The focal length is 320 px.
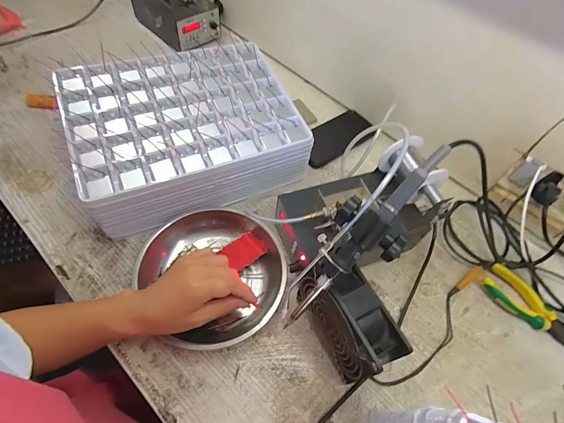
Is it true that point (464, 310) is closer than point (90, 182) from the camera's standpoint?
No

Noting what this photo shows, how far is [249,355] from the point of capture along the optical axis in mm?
383

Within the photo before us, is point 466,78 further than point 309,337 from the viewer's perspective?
Yes

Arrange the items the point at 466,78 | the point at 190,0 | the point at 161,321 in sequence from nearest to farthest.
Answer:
the point at 161,321
the point at 466,78
the point at 190,0

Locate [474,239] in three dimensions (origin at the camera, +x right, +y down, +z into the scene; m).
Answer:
(0.306, 0.044, 0.504)

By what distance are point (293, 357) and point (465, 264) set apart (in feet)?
0.95

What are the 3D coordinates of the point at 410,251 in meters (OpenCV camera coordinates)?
(0.194, 0.060, 0.480)

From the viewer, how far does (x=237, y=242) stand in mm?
441

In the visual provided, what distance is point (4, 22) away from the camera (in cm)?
64.8

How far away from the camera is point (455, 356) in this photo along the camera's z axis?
40.2 cm

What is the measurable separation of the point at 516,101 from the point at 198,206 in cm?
47.2

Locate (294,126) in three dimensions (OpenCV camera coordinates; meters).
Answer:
(0.019, -0.129, 0.480)

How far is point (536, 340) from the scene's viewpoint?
418 millimetres

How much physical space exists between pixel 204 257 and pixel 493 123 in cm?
45.9

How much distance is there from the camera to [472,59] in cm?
44.2

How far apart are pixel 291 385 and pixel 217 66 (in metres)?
0.46

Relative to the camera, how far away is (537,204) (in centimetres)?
50.0

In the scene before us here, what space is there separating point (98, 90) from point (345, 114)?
0.42 metres

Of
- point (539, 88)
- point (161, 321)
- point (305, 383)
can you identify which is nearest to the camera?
point (161, 321)

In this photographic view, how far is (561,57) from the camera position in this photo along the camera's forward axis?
1.263 feet

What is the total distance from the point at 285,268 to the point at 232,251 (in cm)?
7.9

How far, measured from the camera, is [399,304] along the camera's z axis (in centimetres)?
43.6

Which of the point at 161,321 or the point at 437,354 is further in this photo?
the point at 437,354
